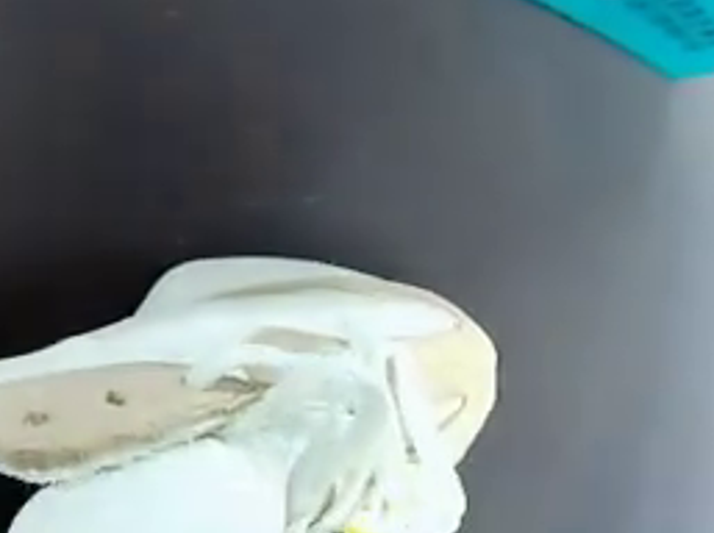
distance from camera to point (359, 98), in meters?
I'd say 0.257 meters.
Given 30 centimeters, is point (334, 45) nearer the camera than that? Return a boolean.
true
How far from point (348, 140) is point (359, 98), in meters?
Straight line: 0.022 meters.
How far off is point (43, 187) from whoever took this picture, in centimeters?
Its depth is about 17.2 centimeters.
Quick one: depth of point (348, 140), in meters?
It's about 0.251 meters away.
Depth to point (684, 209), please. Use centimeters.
Maybe 50.0 centimeters.
